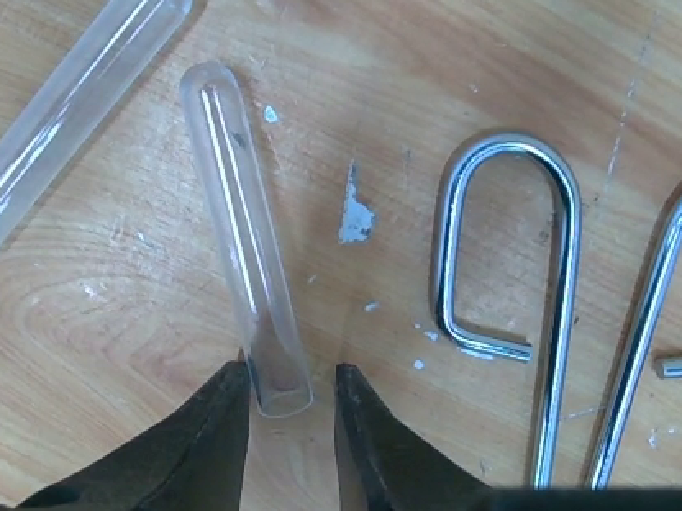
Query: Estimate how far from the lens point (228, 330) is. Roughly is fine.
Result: approx. 15 centimeters
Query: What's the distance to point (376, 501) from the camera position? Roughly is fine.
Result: approx. 7 centimeters
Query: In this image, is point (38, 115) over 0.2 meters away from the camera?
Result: no
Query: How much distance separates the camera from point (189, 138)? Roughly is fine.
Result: approx. 14 centimeters
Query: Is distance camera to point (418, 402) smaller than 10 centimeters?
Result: no
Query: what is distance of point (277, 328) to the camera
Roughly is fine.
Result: approx. 15 centimeters
